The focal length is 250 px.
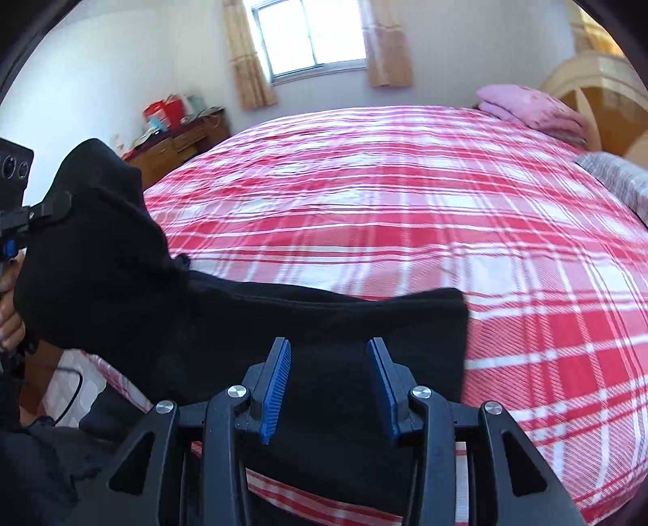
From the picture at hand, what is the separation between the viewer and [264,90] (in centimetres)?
184.0

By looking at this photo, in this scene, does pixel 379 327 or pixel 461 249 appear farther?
pixel 461 249

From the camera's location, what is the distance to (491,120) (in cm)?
73.1

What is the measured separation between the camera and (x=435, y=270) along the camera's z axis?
20.9cm

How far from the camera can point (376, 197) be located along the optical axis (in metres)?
0.343

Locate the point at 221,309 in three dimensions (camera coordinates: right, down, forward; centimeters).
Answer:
(-9.6, 2.8, 21.5)

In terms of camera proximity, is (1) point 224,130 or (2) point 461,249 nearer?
(2) point 461,249

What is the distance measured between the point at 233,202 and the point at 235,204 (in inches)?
0.45

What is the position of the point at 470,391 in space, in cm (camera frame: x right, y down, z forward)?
(9.0, 7.0, 12.6)

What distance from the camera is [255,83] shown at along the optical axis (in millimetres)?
1777

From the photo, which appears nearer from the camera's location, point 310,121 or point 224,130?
point 310,121

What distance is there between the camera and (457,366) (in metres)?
0.128

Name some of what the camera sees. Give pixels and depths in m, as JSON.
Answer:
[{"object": "black pants", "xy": [251, 324], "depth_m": 0.200}, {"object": "bed", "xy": [405, 194], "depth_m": 0.339}]

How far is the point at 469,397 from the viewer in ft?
0.403

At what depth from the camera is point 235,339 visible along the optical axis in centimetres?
19.6

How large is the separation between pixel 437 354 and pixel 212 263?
11.19 inches

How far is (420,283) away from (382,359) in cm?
12.6

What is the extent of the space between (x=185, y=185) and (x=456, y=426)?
801 millimetres
